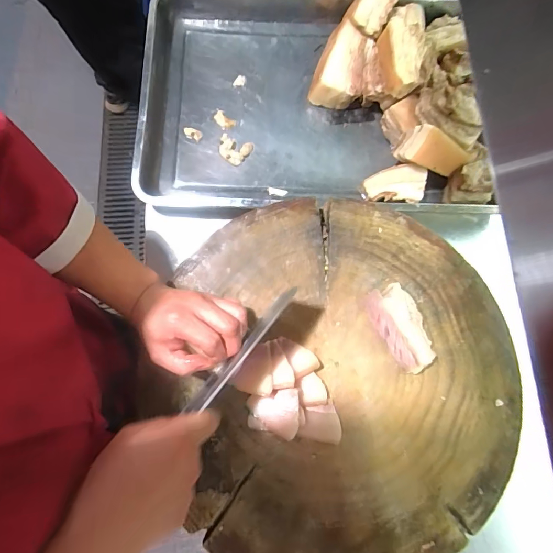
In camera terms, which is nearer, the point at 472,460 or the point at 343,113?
the point at 472,460

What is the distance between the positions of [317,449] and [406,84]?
0.525 m

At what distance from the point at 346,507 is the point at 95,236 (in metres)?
0.413

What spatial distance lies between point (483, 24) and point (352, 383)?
4.869 ft

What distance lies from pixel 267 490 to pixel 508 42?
1.704 meters

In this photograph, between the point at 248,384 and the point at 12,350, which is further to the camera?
the point at 248,384

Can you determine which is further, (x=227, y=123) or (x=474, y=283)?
(x=227, y=123)

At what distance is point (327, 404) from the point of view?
479mm

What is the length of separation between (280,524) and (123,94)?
1.612m

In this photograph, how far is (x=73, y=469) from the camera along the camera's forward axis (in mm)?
296

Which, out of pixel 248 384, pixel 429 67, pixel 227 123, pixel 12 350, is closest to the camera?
pixel 12 350

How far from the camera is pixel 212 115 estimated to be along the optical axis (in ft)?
2.168

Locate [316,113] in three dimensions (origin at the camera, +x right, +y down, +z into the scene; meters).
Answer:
(0.068, -0.278, 0.669)

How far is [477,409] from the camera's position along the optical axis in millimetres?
474

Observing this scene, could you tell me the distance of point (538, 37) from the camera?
139.2 centimetres

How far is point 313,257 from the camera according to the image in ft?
1.703

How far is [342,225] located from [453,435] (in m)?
0.291

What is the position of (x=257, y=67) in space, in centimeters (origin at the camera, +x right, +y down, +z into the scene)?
(-3.3, -35.9, 67.5)

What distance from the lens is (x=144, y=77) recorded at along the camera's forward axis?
616 mm

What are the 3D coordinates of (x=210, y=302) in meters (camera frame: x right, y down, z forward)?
(-0.070, 0.028, 0.420)

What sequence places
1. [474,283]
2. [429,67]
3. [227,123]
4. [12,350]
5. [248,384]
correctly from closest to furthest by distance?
[12,350] < [248,384] < [474,283] < [429,67] < [227,123]

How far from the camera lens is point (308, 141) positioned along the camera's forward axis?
0.657 m

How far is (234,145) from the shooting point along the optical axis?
64.8 cm
